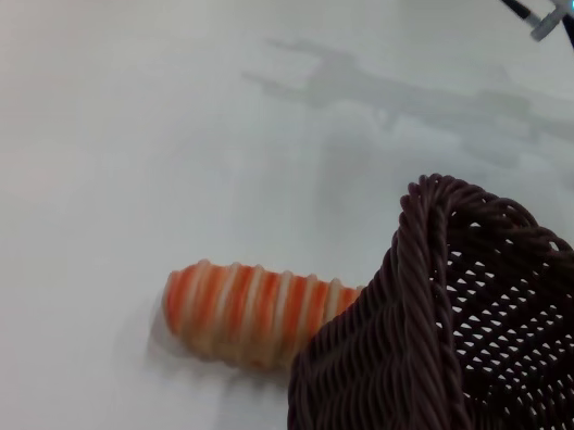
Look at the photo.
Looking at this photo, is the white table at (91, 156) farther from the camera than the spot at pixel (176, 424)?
Yes.
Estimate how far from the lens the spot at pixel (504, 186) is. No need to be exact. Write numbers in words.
Fifty-five centimetres.
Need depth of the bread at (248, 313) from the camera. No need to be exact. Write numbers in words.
Forty centimetres.
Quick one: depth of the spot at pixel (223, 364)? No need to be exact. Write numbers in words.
Forty-two centimetres.
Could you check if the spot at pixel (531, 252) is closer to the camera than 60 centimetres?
Yes.
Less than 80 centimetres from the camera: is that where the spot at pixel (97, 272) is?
Yes.
